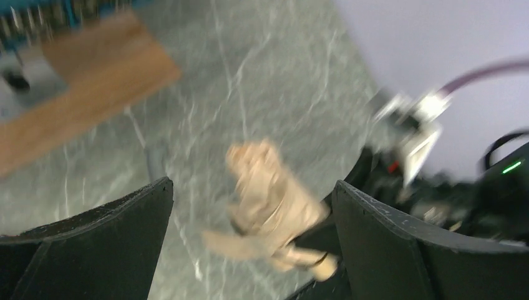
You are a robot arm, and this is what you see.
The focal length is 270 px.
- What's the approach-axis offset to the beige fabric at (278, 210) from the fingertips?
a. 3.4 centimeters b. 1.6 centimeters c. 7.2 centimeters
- a
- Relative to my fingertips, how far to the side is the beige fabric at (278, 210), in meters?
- 0.019 meters to the right.
